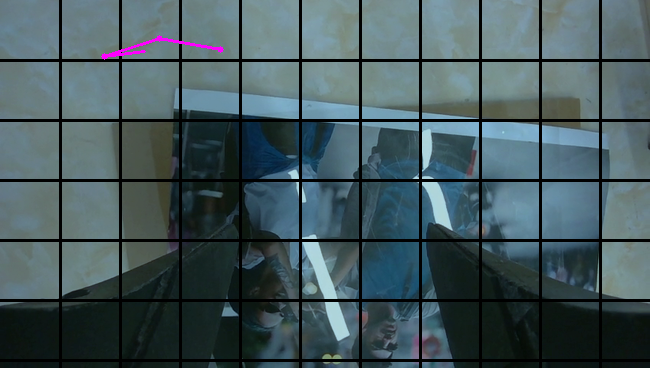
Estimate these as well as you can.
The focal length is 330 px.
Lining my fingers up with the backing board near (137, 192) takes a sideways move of 0.148 metres left.
